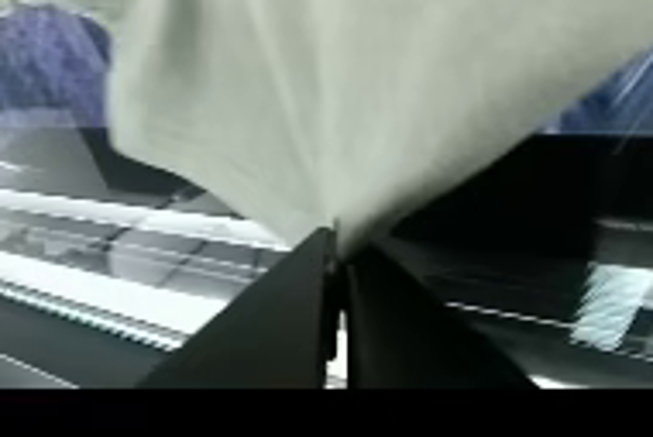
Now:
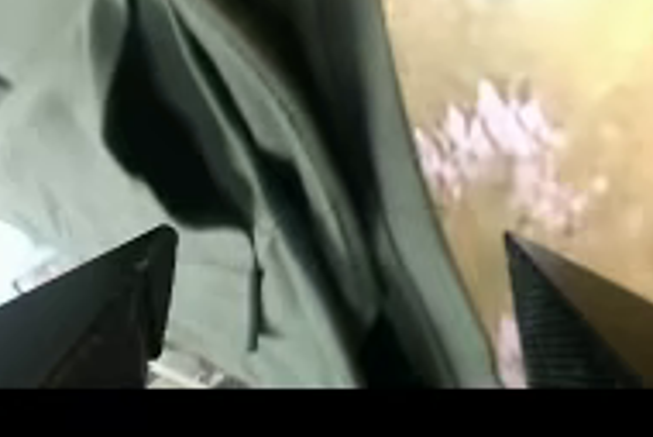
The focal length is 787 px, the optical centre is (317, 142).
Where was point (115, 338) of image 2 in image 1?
on the gripper
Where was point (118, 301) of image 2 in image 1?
on the gripper
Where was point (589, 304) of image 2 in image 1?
on the gripper
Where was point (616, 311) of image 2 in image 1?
on the gripper
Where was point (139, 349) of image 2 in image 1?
on the gripper
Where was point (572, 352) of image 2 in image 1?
on the gripper
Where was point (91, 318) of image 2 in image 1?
on the gripper
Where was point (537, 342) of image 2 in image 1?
on the gripper
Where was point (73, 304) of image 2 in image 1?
on the gripper
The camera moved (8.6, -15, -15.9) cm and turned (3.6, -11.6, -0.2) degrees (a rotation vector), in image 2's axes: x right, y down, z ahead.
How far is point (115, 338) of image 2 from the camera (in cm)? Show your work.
Match in image 1: it moves with the camera, so can't triangulate
Estimated depth ≈ 13.4 cm
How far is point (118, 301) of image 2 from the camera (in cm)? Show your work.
Match in image 1: it moves with the camera, so can't triangulate
Estimated depth ≈ 13.3 cm
